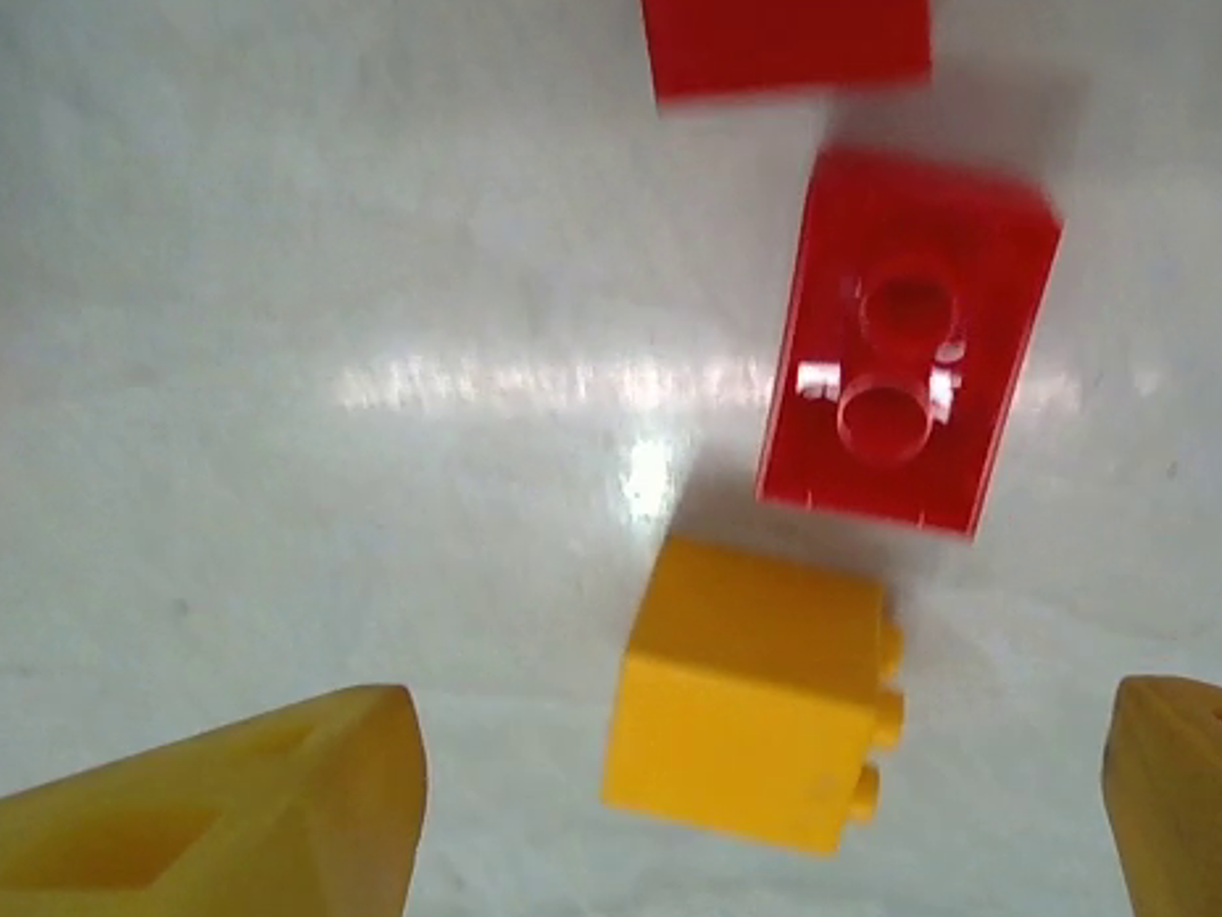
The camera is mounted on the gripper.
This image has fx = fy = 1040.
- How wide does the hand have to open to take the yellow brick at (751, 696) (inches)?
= 1.7
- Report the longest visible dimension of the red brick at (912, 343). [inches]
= 2.0
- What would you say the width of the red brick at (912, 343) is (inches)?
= 1.2
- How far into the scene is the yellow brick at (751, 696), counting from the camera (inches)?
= 6.0
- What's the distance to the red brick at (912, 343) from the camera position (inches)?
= 5.4
